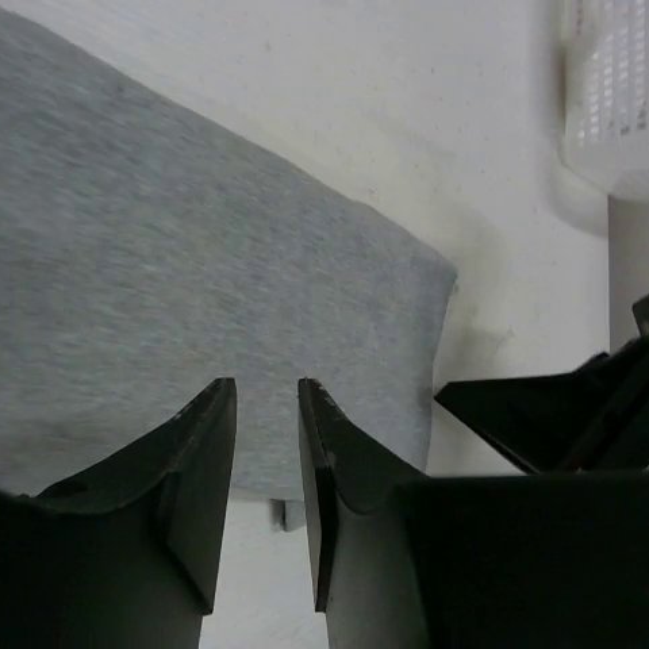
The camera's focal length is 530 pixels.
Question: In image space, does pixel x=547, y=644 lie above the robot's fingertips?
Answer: No.

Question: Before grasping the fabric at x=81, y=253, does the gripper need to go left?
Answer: yes

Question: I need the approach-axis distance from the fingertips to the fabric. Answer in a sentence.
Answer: Along the tool axis, the fabric sits beyond the tool tip by 6.5cm.

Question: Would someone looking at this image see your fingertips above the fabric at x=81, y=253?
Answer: No.

